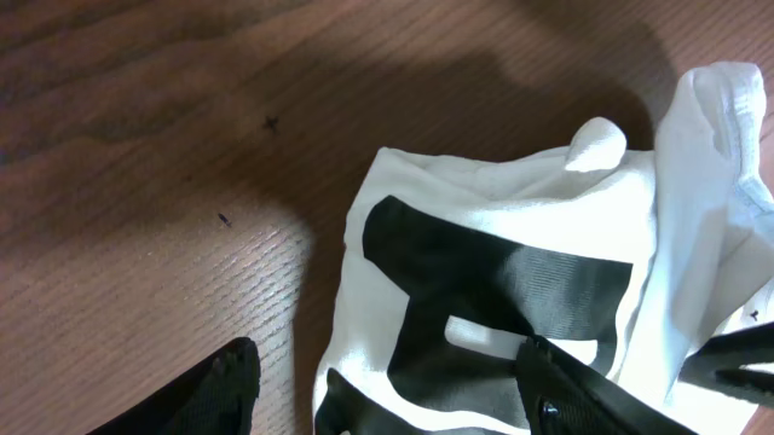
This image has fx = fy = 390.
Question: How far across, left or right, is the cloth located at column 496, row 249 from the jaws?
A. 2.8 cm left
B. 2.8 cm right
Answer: B

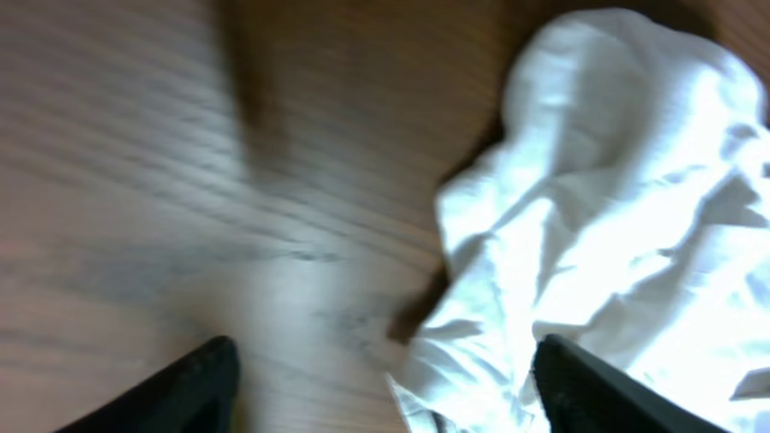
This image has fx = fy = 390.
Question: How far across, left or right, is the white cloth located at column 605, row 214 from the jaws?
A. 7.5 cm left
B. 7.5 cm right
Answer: B

